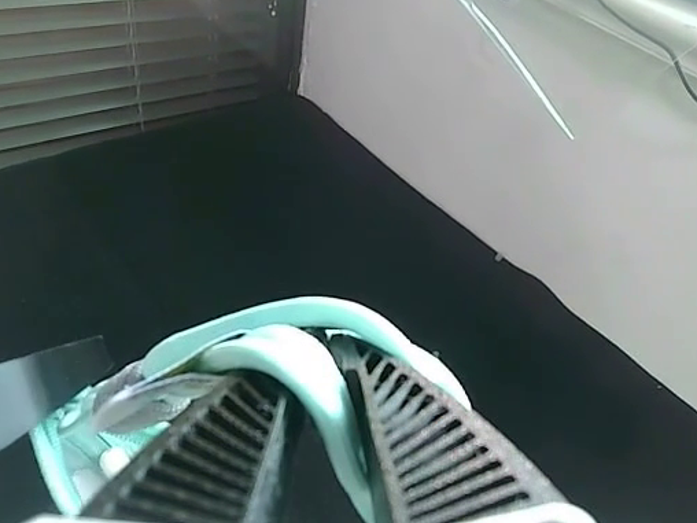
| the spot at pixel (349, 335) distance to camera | 5.1in |
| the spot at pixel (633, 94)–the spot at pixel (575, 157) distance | 2.8in |
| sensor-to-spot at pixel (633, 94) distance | 16.5in |
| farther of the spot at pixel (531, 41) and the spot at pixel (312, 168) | The spot at pixel (312, 168) |
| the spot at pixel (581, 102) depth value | 18.0in |
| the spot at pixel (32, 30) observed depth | 22.7in |
